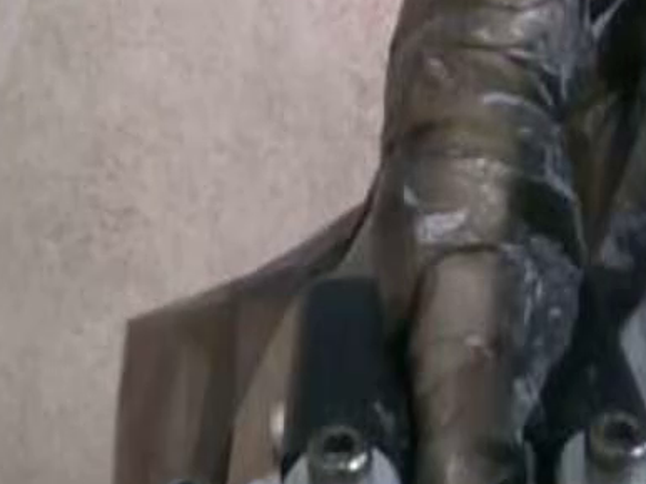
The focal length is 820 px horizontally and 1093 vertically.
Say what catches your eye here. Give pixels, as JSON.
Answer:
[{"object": "crumpled liner", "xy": [496, 127]}]

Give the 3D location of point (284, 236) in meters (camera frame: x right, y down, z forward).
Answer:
(-0.026, -0.003, 0.573)

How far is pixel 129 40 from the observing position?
2.006ft

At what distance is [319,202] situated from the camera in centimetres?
59.6

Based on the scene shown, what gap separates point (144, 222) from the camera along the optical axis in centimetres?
55.6

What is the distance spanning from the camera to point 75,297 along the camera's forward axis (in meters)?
0.520

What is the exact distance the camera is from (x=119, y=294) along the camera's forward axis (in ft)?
1.736

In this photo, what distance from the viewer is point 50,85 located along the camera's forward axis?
1.890ft

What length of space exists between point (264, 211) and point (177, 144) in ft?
0.240

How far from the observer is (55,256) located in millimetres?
527

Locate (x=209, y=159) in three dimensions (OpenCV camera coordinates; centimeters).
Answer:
(-8.1, -4.5, 59.2)

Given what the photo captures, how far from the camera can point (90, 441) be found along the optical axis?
48.6 cm

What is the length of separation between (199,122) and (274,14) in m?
0.108

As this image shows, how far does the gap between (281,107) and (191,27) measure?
8.5 centimetres
